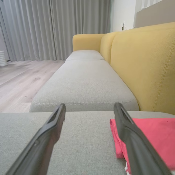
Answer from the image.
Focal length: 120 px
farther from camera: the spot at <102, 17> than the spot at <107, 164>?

yes

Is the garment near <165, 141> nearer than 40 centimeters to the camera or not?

yes

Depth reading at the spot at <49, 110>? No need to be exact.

56 centimeters

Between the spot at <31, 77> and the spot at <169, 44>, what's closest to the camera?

the spot at <169, 44>

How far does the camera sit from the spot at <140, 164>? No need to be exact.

6 centimeters

